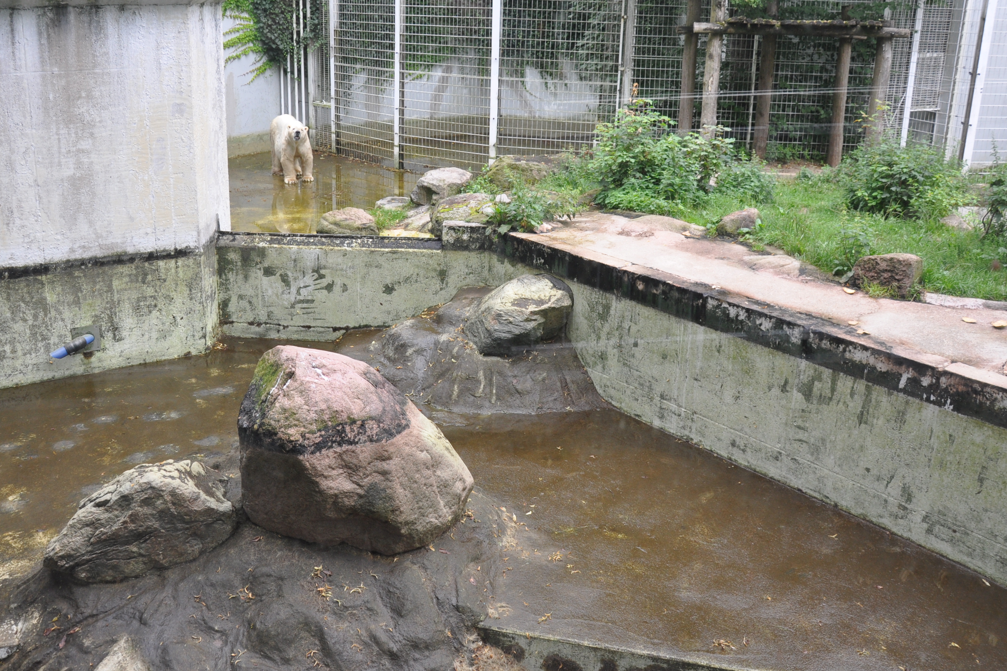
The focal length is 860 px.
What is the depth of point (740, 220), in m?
6.94
